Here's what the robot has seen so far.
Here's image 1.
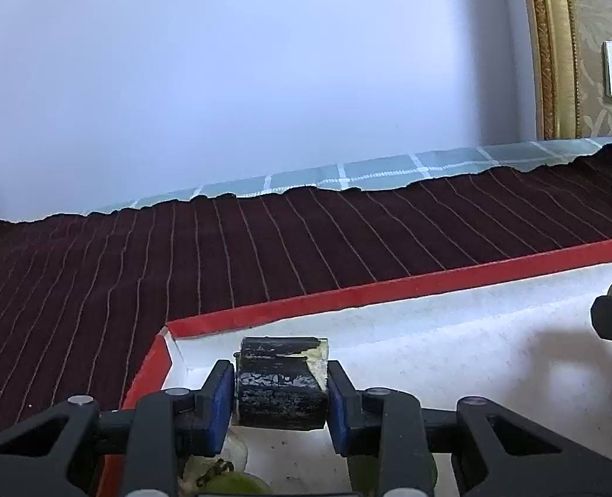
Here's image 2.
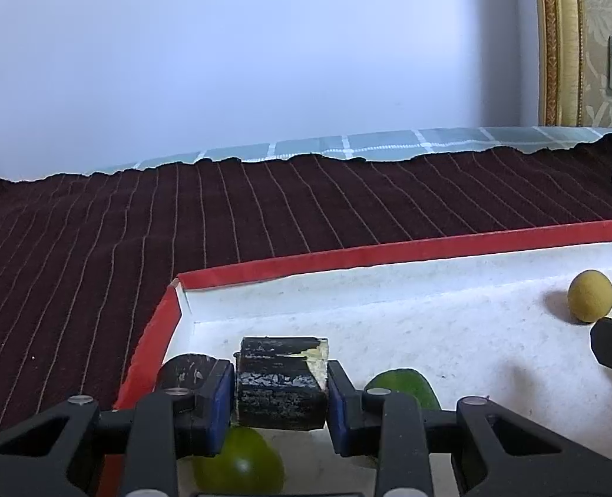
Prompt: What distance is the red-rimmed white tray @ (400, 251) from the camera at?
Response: Roughly 0.238 m

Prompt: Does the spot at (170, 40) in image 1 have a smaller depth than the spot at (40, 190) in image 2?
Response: No

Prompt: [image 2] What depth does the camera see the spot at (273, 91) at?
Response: Roughly 0.767 m

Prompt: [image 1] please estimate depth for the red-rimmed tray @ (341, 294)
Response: Roughly 0.231 m

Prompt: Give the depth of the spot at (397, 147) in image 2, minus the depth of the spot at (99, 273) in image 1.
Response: 0.109 m

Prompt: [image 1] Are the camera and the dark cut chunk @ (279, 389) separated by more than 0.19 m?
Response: No

